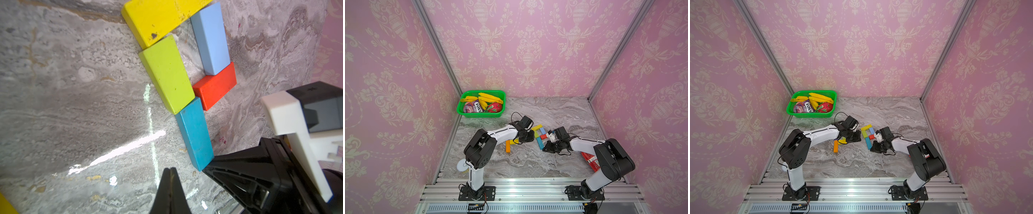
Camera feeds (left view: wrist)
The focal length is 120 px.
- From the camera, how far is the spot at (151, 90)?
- 11.6 centimeters
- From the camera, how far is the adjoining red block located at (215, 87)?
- 13.8 centimeters
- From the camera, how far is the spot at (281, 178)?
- 11.8 centimeters
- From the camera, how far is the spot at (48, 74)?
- 7.8 centimeters
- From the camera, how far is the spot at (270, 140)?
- 16.6 centimeters
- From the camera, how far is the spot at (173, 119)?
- 13.6 centimeters
